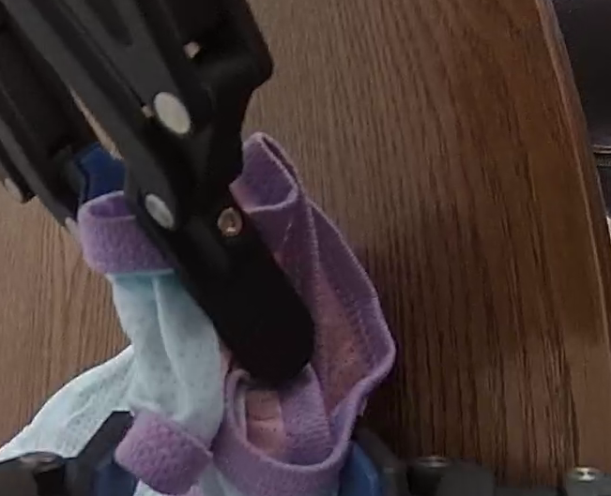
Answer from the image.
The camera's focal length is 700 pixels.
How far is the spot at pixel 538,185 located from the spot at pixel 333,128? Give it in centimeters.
From the spot at pixel 538,185 to the spot at pixel 333,128 it is 7.4 centimeters.
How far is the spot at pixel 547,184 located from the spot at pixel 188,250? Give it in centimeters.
From the spot at pixel 547,184 to the spot at pixel 188,250 it is 8.3 centimeters.
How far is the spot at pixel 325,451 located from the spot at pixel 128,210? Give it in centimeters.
From the spot at pixel 325,451 to the spot at pixel 128,210 it is 6.0 centimeters.
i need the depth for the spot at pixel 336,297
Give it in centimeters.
The photo places the spot at pixel 336,297 at a depth of 15.7 centimeters.
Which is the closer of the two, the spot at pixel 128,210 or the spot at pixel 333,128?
Looking at the spot at pixel 128,210 and the spot at pixel 333,128, what sits nearer the lens is the spot at pixel 128,210.
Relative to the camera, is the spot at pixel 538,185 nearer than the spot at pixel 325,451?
no
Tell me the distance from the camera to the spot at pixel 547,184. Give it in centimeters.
Looking through the camera, the spot at pixel 547,184 is about 15.3 centimeters away.
